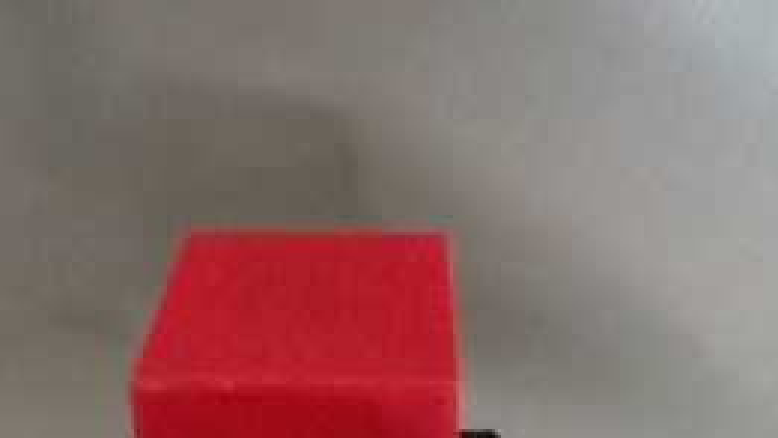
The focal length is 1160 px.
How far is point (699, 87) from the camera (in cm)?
19.6
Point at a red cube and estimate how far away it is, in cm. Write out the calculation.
Pixel: (299, 367)
Endpoints: (135, 435), (457, 435)
Span in pixels = 457 - 135 = 322 px
Actual span ≈ 3.4 cm
Distance = focal length × actual span / span in pixels = 1160 × 3.4 / 322 = 12.2 cm
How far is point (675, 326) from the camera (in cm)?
20.5
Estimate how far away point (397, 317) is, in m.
0.132
